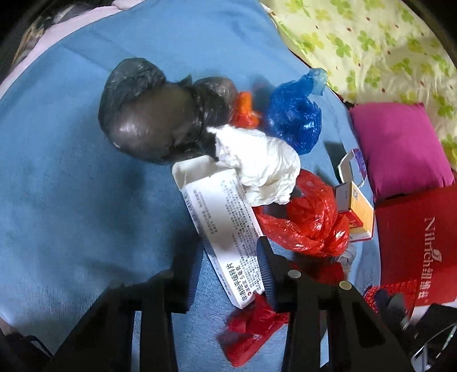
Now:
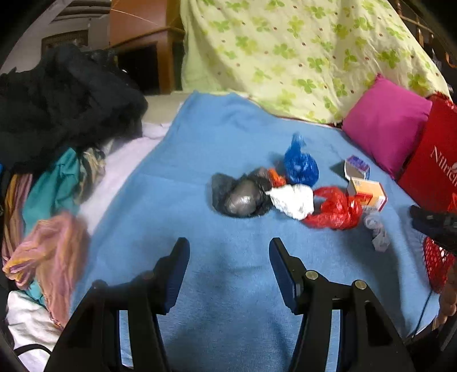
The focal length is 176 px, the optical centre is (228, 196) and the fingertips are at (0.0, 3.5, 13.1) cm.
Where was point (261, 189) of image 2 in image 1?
[201, 118]
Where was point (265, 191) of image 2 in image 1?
[208, 124]
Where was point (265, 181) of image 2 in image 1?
[219, 107]
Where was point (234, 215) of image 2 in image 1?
[122, 150]
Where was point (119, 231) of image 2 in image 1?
out of view
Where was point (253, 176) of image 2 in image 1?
[200, 86]
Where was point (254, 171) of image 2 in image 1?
[209, 79]
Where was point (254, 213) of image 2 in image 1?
[168, 158]
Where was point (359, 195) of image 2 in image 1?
[349, 215]
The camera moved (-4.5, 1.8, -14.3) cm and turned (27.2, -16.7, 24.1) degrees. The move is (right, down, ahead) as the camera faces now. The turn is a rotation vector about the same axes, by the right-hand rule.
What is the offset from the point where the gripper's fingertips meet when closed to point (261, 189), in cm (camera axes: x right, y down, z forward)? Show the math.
Same point in image 1: (201, 118)
Lens distortion: too large to triangulate
Depth by eye ≈ 26.5 cm
Right of the camera ≈ 5.2 cm
Down from the camera ≈ -0.9 cm
From the fingertips = (right, down, depth) - fingertips = (5.2, -0.9, 26.5) - (0.0, 3.5, 13.1) = (5.2, -4.4, 13.4) cm
Between the fingers? no
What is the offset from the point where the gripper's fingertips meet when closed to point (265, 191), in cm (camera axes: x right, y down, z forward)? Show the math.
Same point in image 1: (208, 124)
Lens distortion: small
Corrected for the turn = (208, 124) rotated by (-27.2, 16.7, -24.1) degrees = (250, 212)
Parallax in y = 212 - 191 = 21 px
Pixels from centre = 212 - 196 = 16 px
Depth = (focal length · move down - pixels from centre · move ahead) / parallax = (176 · 1.8 - 16 · (-14.3)) / 21 = (316.8 - (-228.8)) / 21 = 545.6 / 21 = 26.0 cm
Right of the camera = (x - centre x) · depth / focal length = (265 - 228) · 26.0 / 176 = 5.5 cm
Down from the camera = (y - centre y) · depth / focal length = (191 - 196) · 26.0 / 176 = -0.7 cm
From the fingertips = (right, down, depth) - fingertips = (5.5, -0.7, 26.0) - (0.0, 3.5, 13.1) = (5.5, -4.2, 12.9) cm
Between the fingers? no
